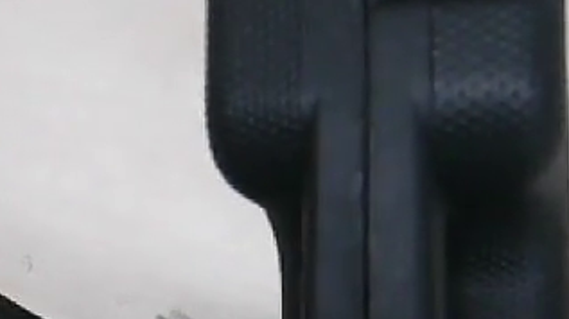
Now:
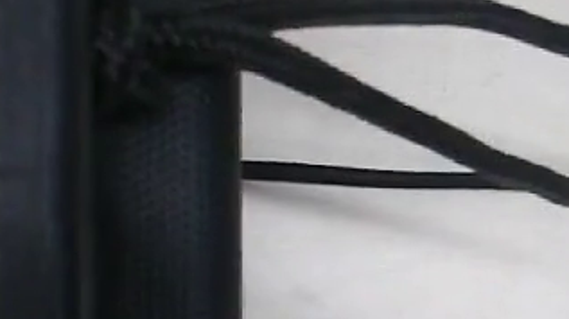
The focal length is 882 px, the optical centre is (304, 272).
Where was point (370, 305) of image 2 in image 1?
out of view
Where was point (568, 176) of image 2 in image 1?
out of view
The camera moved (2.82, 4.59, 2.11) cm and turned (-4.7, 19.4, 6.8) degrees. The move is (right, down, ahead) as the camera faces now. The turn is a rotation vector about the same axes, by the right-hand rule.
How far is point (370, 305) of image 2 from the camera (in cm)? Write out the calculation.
Same point in image 1: out of view, so can't triangulate
Depth by eye ≈ 33.4 cm
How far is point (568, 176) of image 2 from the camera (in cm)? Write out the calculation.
Same point in image 1: out of view, so can't triangulate
Depth by eye ≈ 34.7 cm
